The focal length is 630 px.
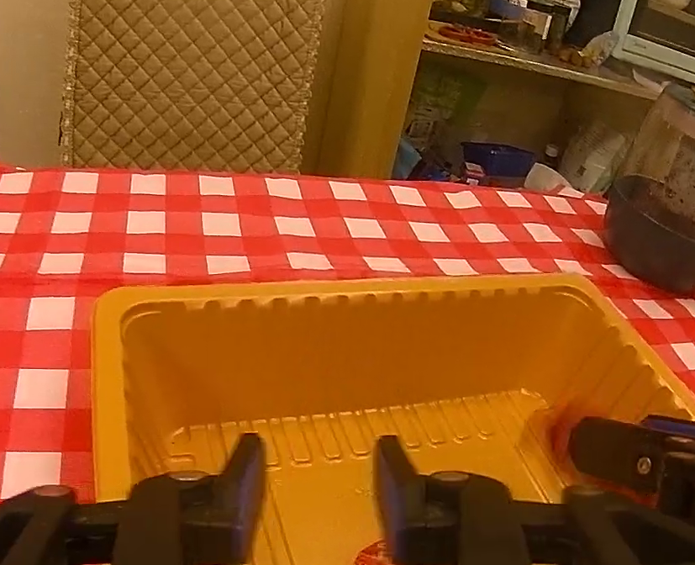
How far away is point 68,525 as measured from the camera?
0.273ft

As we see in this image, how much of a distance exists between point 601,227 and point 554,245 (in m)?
0.092

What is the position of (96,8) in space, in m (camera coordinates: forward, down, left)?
(0.882, -0.443, 0.400)

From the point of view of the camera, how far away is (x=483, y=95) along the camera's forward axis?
1.371 m

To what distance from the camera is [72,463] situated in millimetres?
258

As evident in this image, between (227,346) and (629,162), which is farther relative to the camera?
(629,162)

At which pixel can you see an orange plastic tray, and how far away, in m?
(339,302), 0.299 m

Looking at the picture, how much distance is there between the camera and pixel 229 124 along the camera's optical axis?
41.69 inches

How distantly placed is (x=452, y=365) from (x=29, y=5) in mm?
1164

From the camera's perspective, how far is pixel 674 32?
1.070 meters

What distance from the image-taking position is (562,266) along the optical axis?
49.2 cm

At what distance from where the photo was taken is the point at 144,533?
3.08 inches

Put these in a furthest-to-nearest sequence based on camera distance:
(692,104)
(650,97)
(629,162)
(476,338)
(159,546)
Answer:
(650,97) > (629,162) > (692,104) > (476,338) > (159,546)

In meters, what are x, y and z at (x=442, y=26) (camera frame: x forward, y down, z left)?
(1.000, -0.436, -0.164)

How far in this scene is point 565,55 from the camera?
1.027 meters

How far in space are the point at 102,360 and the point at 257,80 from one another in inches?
34.94

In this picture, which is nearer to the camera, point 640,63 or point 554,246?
point 554,246

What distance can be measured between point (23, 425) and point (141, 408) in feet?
0.245

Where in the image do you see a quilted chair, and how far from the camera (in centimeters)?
(188, 42), 96.7 centimeters
